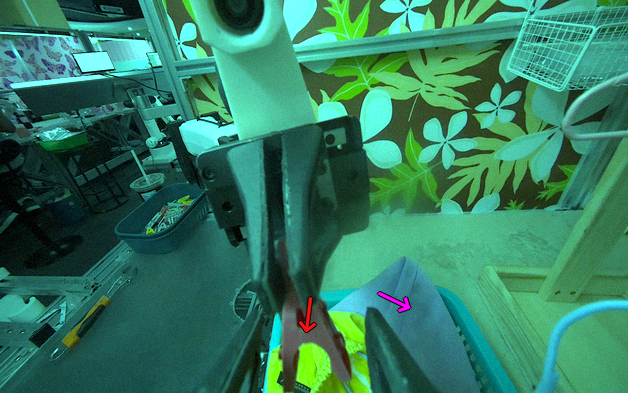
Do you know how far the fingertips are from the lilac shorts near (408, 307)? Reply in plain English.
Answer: Estimated at 239 mm.
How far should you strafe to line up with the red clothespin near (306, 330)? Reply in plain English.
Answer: 3 mm to the left.
